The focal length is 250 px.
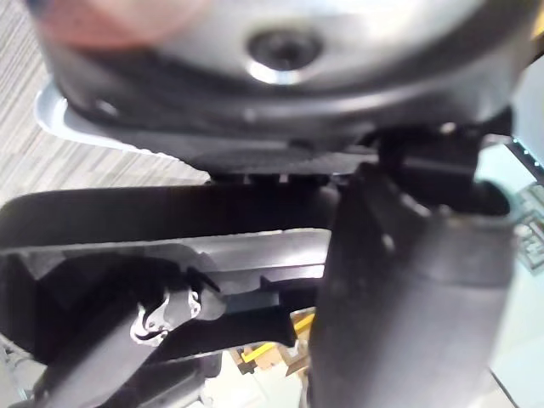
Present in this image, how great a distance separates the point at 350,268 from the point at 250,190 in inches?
2.43

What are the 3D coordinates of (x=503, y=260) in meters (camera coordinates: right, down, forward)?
(0.037, 0.007, 0.042)

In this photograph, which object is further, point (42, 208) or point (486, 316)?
point (42, 208)

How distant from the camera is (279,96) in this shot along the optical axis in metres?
0.04

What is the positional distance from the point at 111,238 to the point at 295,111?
0.08m

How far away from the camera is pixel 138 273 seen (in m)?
0.12

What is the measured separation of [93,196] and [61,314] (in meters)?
0.09

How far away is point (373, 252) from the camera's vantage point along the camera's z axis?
2.14 inches

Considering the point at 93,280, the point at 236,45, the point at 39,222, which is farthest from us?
the point at 93,280

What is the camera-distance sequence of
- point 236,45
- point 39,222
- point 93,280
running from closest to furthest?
point 236,45 → point 39,222 → point 93,280

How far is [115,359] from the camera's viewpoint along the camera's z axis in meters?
0.12

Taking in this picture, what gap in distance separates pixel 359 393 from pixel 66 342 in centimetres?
15.8

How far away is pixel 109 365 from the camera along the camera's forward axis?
0.412 feet

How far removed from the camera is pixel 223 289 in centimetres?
14.6

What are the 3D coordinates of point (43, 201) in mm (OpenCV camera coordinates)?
(-92, -7, 97)

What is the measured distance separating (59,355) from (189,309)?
0.244 ft

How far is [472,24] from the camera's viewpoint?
0.117 feet

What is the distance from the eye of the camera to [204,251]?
120mm

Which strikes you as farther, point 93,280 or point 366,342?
point 93,280

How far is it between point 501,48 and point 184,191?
0.337ft

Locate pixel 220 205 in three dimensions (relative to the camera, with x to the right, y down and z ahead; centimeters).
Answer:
(-2.6, -0.5, 10.4)

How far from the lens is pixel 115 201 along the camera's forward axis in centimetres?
10.0

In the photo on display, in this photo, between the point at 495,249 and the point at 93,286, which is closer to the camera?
the point at 495,249
